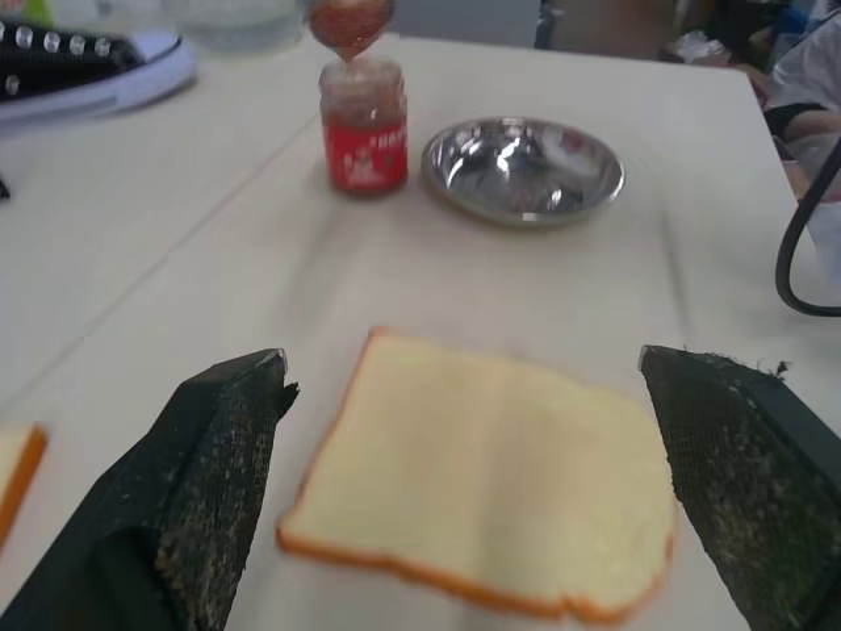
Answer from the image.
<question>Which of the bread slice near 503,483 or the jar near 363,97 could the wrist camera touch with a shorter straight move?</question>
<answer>the bread slice</answer>
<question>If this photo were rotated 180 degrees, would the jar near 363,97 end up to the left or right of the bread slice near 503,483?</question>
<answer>right</answer>
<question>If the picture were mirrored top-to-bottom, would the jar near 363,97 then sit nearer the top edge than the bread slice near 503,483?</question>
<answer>no</answer>
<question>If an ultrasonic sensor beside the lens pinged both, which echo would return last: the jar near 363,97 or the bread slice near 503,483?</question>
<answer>the jar</answer>
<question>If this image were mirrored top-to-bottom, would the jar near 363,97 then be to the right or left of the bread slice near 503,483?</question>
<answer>left</answer>
